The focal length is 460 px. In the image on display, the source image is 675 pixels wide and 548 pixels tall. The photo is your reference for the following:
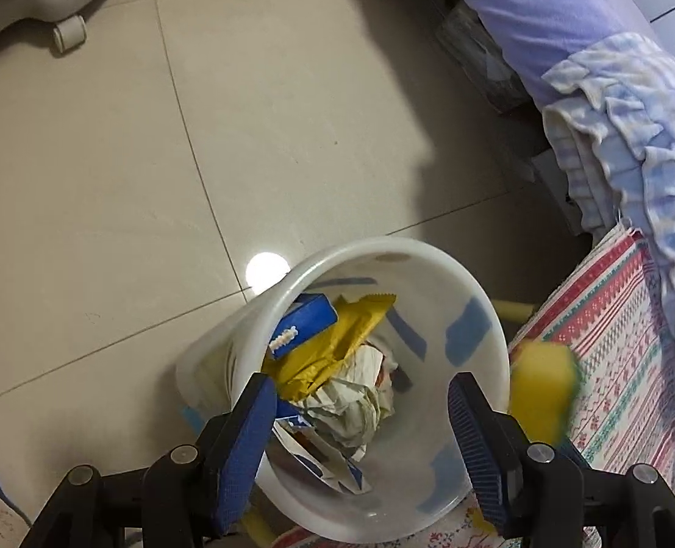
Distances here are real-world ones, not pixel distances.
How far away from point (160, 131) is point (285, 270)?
289 mm

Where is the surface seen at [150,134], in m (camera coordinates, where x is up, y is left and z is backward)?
(0.210, 0.282, -0.501)

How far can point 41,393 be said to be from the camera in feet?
1.232

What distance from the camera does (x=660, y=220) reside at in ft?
1.159

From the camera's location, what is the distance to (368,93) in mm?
680

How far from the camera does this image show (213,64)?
0.560 metres

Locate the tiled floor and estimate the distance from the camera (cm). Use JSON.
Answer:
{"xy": [131, 178], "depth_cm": 48.1}

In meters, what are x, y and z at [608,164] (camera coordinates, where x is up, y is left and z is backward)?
(0.144, -0.338, -0.382)

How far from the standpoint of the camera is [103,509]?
0.055 m

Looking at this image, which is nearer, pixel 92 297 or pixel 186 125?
pixel 92 297

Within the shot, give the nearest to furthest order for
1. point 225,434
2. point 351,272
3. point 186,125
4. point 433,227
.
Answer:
point 225,434 → point 351,272 → point 186,125 → point 433,227

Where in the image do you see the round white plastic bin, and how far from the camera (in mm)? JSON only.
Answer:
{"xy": [482, 300], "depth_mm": 252}

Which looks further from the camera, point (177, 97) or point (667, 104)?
point (177, 97)

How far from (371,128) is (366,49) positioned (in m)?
0.208

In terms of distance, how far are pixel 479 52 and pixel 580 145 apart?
0.462m

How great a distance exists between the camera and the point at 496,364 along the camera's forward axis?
256mm

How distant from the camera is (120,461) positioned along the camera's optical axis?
1.316 ft

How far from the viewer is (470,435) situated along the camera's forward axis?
79 mm

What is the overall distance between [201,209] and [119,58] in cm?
32.3
